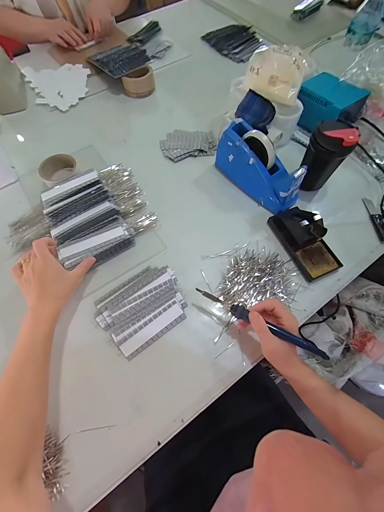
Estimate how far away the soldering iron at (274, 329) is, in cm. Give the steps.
Edge pixels: (196, 289), (329, 359)
Physical size parallel to the image plane ≈ 24.3 cm
Size in the image = √((329 - 196)² + (359 - 289)²) = 150 px
Focal length ≈ 240 px
Depth = focal length × physical size / size in the image = 240 × 24.3 / 150 = 38.9 cm
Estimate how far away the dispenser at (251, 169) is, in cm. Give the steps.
Edge pixels: (220, 138), (297, 198)
Physical size parallel to the image plane ≈ 22.0 cm
Size in the image = √((297 - 220)² + (198 - 138)²) = 98 px
Depth = focal length × physical size / size in the image = 240 × 22.0 / 98 = 53.9 cm
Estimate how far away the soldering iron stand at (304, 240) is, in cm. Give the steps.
Edge pixels: (287, 208), (320, 277)
Physical size parallel to the image plane ≈ 15.5 cm
Size in the image = √((320 - 287)² + (277 - 208)²) = 76 px
Depth = focal length × physical size / size in the image = 240 × 15.5 / 76 = 48.9 cm
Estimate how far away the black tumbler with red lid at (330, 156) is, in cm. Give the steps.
Edge pixels: (354, 126), (300, 189)
Physical size parallel to the image plane ≈ 17.9 cm
Size in the image = √((354 - 300)² + (189 - 126)²) = 83 px
Depth = focal length × physical size / size in the image = 240 × 17.9 / 83 = 51.8 cm
